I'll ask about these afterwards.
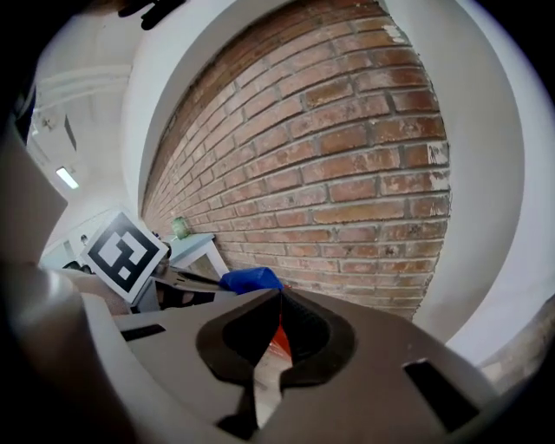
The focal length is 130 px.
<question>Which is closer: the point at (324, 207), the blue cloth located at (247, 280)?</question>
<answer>The blue cloth located at (247, 280).</answer>
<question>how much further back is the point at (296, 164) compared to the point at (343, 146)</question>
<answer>Around 2.8 inches.</answer>
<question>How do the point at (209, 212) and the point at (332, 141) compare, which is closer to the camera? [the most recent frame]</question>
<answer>The point at (332, 141).</answer>
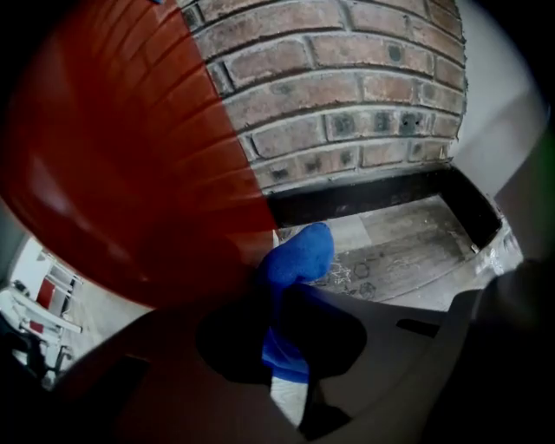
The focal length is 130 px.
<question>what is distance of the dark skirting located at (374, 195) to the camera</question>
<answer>Around 9.9 inches.</answer>
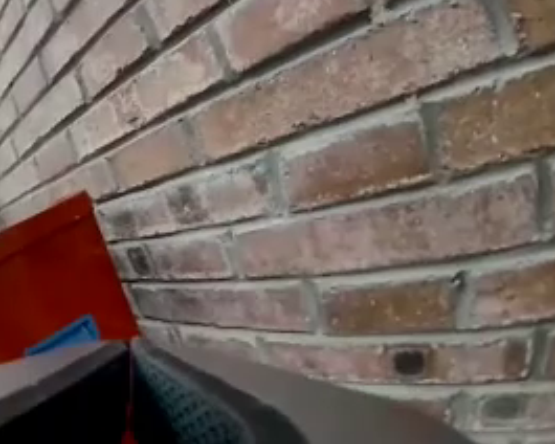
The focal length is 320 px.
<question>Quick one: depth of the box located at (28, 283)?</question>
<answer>Around 8.7 inches.</answer>
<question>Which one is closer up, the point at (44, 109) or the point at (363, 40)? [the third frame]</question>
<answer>The point at (363, 40).</answer>
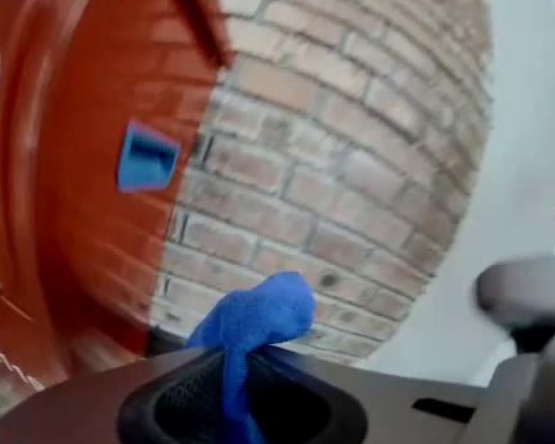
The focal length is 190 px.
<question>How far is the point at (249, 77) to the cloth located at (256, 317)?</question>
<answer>Around 11.3 inches.</answer>
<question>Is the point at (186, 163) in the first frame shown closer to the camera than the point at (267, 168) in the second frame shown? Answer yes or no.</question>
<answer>No.</answer>
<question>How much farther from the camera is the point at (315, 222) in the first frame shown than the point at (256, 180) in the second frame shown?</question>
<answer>4.7 inches.</answer>
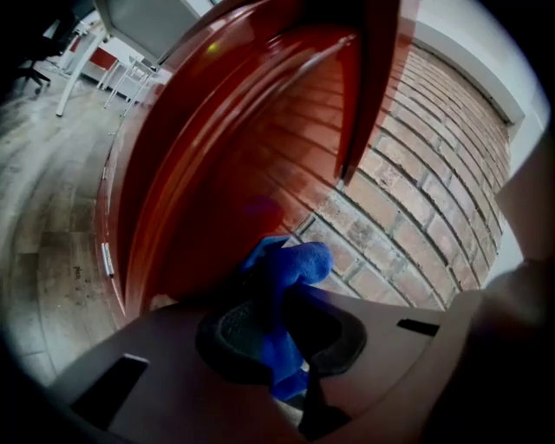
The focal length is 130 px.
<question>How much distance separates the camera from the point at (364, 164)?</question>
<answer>Around 8.1 inches.</answer>
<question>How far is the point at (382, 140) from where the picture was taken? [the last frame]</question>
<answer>Around 7.7 inches.</answer>
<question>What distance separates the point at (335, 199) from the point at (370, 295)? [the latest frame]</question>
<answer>Around 7.5 inches.</answer>
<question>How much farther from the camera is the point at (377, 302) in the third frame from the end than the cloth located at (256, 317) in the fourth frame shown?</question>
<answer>7.3 inches.</answer>
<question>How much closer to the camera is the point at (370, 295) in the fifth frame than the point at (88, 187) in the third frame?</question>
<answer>6.5 inches.</answer>
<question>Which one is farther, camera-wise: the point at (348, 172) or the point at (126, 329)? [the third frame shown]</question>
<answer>The point at (126, 329).</answer>
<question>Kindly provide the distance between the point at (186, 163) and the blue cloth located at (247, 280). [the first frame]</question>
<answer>Around 28.2 inches.</answer>
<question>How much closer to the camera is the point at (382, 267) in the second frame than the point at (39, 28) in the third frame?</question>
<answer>3.0 inches.</answer>
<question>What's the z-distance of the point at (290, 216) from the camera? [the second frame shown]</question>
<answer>Around 11.9 inches.</answer>
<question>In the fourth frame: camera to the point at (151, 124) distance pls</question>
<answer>Around 4.3 inches.</answer>
